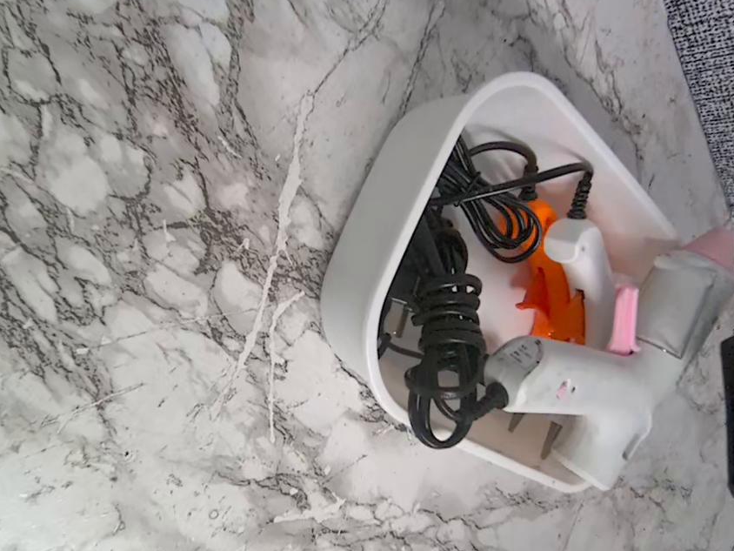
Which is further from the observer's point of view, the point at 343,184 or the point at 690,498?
the point at 690,498

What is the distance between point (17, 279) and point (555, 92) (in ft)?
0.817

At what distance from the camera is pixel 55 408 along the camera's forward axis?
23.8cm

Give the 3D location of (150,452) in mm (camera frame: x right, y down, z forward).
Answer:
(-105, 80, 268)

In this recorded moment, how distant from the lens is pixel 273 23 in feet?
0.867

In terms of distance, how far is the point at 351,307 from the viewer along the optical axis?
0.270 m

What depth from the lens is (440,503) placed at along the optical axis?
401mm

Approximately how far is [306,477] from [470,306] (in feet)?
0.444

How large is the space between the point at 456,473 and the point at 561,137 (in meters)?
0.217

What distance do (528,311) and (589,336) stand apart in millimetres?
41

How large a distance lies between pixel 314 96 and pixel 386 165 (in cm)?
4.7

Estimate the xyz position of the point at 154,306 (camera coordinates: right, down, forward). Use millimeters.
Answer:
(-97, 14, 256)

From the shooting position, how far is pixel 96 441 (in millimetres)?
252

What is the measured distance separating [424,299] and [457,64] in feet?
0.427

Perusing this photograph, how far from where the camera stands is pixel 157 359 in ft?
0.860

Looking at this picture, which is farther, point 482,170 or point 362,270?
point 482,170

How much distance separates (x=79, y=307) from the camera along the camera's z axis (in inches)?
9.33

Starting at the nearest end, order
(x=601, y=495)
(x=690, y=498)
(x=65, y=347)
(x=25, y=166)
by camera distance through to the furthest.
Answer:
1. (x=25, y=166)
2. (x=65, y=347)
3. (x=601, y=495)
4. (x=690, y=498)

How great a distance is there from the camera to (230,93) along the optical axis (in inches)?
10.20

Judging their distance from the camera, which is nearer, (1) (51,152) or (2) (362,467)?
(1) (51,152)

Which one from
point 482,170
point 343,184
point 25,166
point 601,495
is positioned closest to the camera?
point 25,166

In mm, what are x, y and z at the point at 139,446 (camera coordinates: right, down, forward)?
(-108, 77, 264)

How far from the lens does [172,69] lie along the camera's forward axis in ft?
0.794
